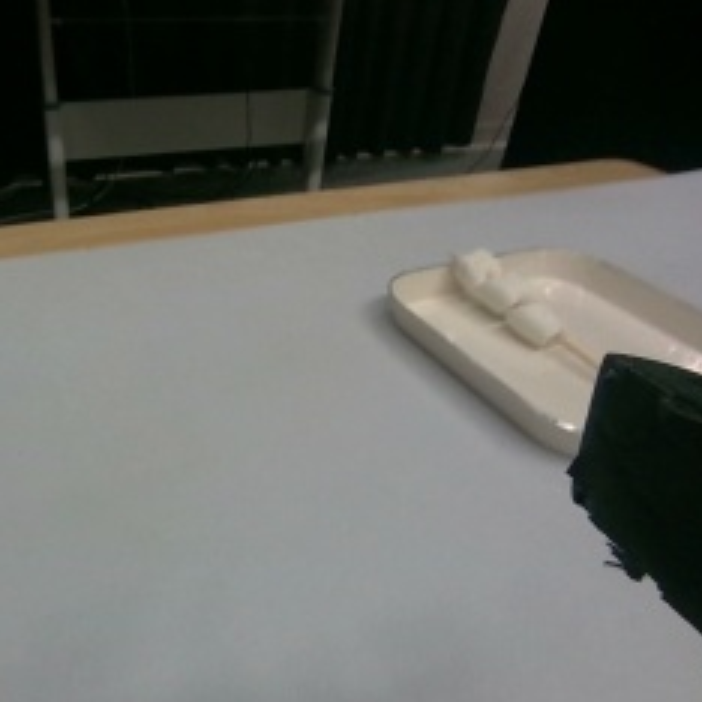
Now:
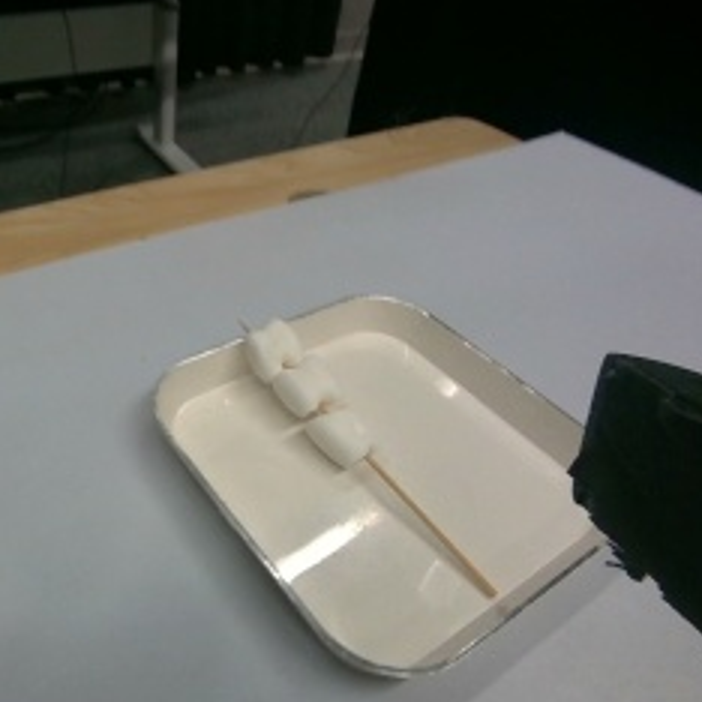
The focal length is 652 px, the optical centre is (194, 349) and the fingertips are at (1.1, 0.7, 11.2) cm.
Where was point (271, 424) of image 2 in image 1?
[476, 320]
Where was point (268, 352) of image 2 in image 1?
[475, 266]
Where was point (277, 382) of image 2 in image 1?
[482, 289]
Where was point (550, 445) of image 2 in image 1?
out of view
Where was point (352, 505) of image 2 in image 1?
[548, 369]
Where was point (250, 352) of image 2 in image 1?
[459, 270]
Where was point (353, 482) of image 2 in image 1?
[547, 358]
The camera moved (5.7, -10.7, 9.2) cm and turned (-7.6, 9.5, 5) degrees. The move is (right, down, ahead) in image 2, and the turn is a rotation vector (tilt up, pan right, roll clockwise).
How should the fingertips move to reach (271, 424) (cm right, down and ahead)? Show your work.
Same point in image 1: (476, 320)
Lens distortion: small
With the camera's turn undone = (476, 320) rotated by (7.6, -9.5, -5) degrees = (352, 217)
Shift in y = 217 - 424 = -207 px
Pixels from centre = 217 - 349 = -132 px
Depth = (focal length × move down - pixels from centre × move ahead) / shift = (652 × (-10.7) - (-132) × 9.2) / (-207) = (-6976.4 - (-1214.4)) / (-207) = -5762 / (-207) = 27.8 cm
Right of the camera = (x - centre x) × depth / focal length = (271 - 194) × 27.8 / 652 = 3.3 cm
Down from the camera = (y - centre y) × depth / focal length = (424 - 349) × 27.8 / 652 = 3.2 cm
Offset = (right, down, depth) - fingertips = (3.3, 3.2, 27.8) - (1.1, 0.7, 11.2) = (2.2, 2.5, 16.6) cm
Between the fingers? no
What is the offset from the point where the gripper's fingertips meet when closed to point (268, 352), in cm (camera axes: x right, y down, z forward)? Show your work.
Same point in image 1: (475, 266)
Lens distortion: small
With the camera's turn undone = (475, 266) rotated by (7.6, -9.5, -5) degrees = (349, 164)
Shift in y = 164 - 352 = -188 px
Pixels from centre = 164 - 349 = -185 px
Depth = (focal length × move down - pixels from centre × move ahead) / shift = (652 × (-10.7) - (-185) × 9.2) / (-188) = (-6976.4 - (-1702)) / (-188) = -5274.4 / (-188) = 28.1 cm
Right of the camera = (x - centre x) × depth / focal length = (268 - 194) × 28.1 / 652 = 3.2 cm
Down from the camera = (y - centre y) × depth / focal length = (352 - 349) × 28.1 / 652 = 0.1 cm
Offset = (right, down, depth) - fingertips = (3.2, 0.1, 28.1) - (1.1, 0.7, 11.2) = (2.1, -0.6, 16.9) cm
Between the fingers? no
